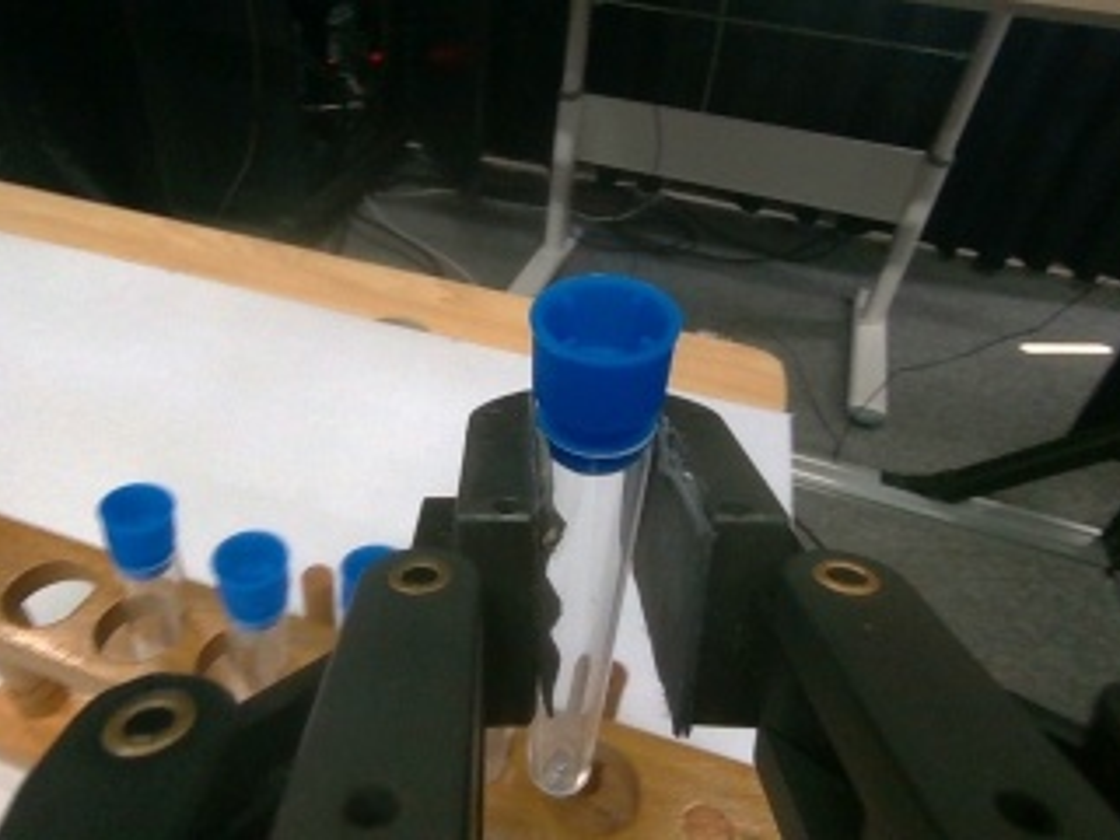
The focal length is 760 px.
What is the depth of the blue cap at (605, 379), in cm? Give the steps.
Physical size ≈ 1.9 cm
Opposite edges: (605, 274), (605, 470)
Apparent size = 470 - 274 = 196 px
Depth = focal length · physical size / apparent size = 760 · 1.9 / 196 = 7.4 cm
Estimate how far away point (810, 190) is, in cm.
160.5
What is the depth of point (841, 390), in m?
1.518
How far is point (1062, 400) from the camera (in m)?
1.544
